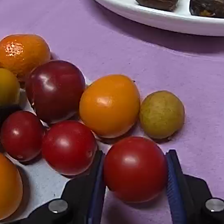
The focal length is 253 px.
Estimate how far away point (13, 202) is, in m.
0.11
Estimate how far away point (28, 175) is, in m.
0.14
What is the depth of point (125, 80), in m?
0.14
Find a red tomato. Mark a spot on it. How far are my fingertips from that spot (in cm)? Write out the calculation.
Where the fingertips would meet: at (139, 164), depth ≈ 12.9 cm
Red tomato: at (135, 169), depth ≈ 9.9 cm
Ahead = object depth - fingertip depth = 9.9 - 12.9 = -3.0 cm
Right of the fingertips ≈ -0.2 cm
Down from the fingertips ≈ -0.6 cm
Distance = √(ahead² + right² + down²) = √((-3.0)² + (-0.2)² + (-0.6)²) = 3.1 cm
